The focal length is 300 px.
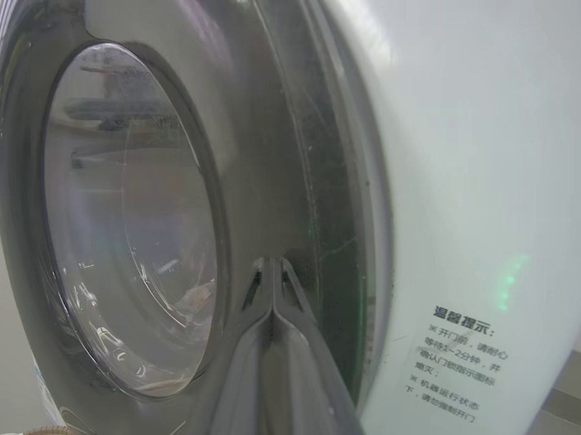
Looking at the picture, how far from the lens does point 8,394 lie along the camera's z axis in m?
0.49

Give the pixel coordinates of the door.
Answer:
(131, 217)

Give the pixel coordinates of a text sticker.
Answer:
(457, 362)

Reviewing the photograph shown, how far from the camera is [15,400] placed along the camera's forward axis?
1.593 feet

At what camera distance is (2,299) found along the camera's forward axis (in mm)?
697

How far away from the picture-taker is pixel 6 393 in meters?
0.49
